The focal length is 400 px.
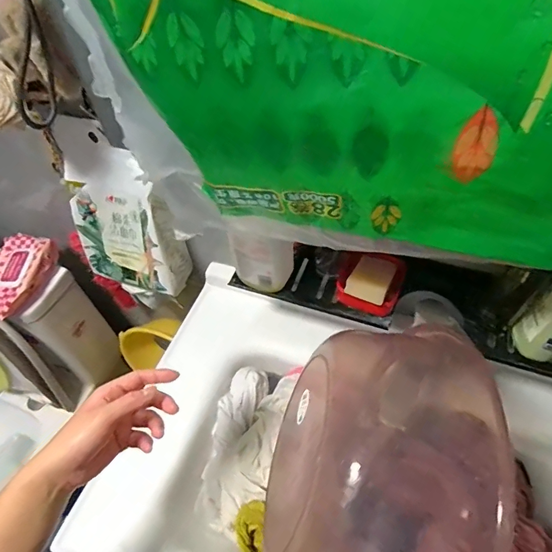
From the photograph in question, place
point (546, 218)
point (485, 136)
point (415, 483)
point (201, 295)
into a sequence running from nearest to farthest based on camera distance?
point (485, 136) < point (546, 218) < point (415, 483) < point (201, 295)

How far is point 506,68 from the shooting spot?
0.22 m

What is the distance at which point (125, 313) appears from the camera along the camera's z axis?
101.2 cm

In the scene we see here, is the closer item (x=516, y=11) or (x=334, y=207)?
(x=516, y=11)

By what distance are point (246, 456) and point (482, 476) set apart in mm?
328

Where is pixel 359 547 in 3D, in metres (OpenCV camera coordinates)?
(0.115, 0.375, 0.550)

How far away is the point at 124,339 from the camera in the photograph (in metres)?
1.04

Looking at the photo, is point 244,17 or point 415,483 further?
point 415,483

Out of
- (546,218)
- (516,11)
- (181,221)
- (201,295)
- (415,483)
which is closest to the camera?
(516,11)

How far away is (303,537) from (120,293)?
26.51 inches

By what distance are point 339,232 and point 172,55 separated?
0.19 m

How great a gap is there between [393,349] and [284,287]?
182mm

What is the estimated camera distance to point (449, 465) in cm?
55.6

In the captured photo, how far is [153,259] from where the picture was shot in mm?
722

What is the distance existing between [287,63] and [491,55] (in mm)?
113

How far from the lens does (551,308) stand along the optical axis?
459mm

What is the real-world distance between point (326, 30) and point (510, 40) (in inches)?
3.87

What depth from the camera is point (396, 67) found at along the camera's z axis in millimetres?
232

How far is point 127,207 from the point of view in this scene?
0.69m

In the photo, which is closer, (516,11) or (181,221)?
(516,11)

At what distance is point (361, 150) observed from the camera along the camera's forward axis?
0.868ft

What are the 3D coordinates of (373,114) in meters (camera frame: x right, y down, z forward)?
(0.061, -0.100, 0.247)

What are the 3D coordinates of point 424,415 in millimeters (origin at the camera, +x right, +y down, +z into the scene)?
(214, 201, 575)
